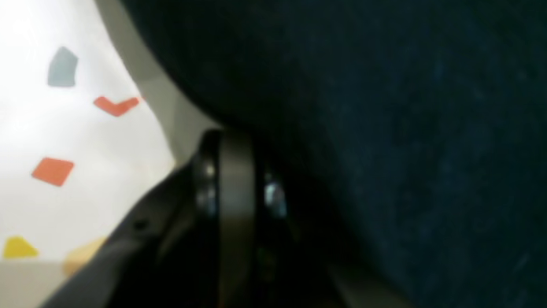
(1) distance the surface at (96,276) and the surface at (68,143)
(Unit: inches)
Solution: 1.8
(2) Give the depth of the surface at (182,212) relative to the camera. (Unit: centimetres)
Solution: 8.9
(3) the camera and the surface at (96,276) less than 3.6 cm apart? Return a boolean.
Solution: False
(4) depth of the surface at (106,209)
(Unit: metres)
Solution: 0.103
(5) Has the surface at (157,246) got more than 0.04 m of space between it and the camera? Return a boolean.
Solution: True
